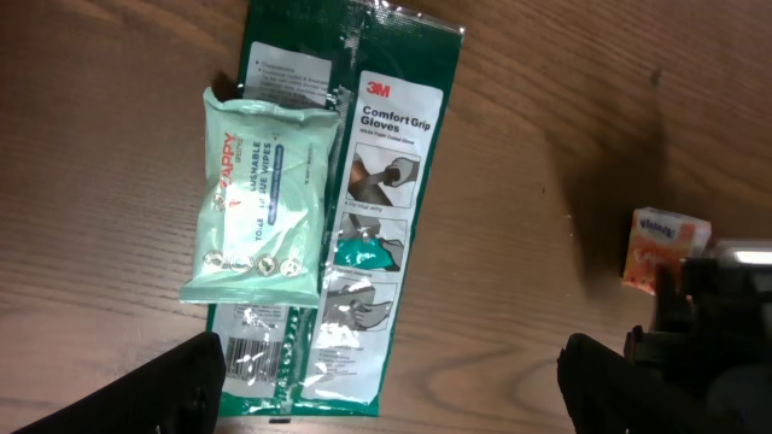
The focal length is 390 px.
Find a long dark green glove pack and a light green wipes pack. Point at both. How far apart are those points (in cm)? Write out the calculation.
Long dark green glove pack: at (355, 58), depth: about 25.0 cm
Light green wipes pack: at (269, 140), depth: about 22.5 cm
Gap across the image: about 7.4 cm
Depth gap = 25.0 - 22.5 = 2.5 cm
Total distance = sqrt(gap across the image^2 + depth gap^2) = sqrt(7.4^2 + 2.5^2) = 7.8 cm
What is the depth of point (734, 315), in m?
0.231
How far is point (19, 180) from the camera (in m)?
0.225
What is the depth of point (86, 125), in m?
0.228
